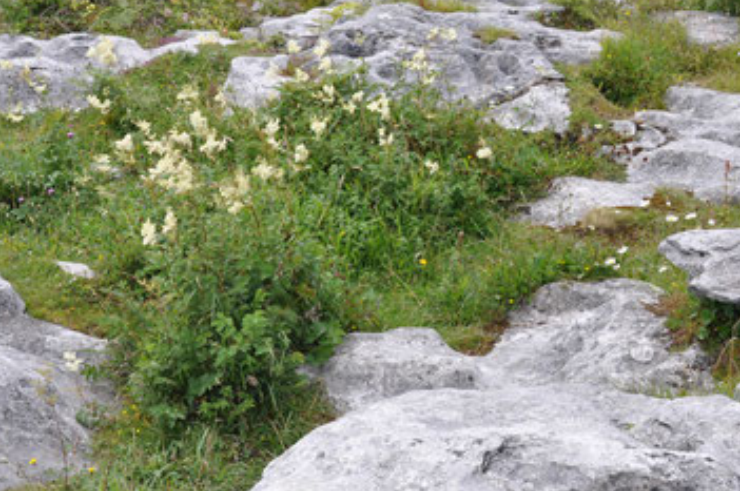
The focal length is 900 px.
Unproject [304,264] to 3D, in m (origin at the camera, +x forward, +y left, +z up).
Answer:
(5.99, 0.43, -0.12)

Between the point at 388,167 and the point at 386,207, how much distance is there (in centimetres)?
39

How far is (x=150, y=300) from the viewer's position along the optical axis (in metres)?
6.31

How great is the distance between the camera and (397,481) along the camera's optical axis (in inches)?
158

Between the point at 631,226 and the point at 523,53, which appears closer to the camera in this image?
the point at 631,226

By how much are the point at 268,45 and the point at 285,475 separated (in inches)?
313

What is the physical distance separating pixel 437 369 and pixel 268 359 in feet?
3.49

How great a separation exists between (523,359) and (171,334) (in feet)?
7.86

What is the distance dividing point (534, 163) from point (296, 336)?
11.9 feet

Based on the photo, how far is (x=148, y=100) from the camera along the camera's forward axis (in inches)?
383

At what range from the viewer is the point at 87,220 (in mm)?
8215

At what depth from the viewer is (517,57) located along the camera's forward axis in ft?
33.7

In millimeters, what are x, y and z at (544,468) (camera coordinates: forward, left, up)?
(4062, -788, -1001)

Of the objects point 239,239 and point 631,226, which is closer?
point 239,239

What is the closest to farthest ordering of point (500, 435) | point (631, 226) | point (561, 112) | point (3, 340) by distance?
point (500, 435) → point (3, 340) → point (631, 226) → point (561, 112)

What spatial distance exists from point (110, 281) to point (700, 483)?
4897 mm

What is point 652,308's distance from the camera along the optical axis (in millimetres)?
6343

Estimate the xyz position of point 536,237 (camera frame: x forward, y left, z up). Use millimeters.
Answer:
(7706, -1443, 75)

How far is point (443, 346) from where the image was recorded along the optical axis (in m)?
6.27

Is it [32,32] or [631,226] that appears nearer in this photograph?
[631,226]

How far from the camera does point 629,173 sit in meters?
8.64

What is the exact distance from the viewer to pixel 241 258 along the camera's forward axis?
573 cm

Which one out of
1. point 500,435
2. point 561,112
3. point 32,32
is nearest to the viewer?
point 500,435
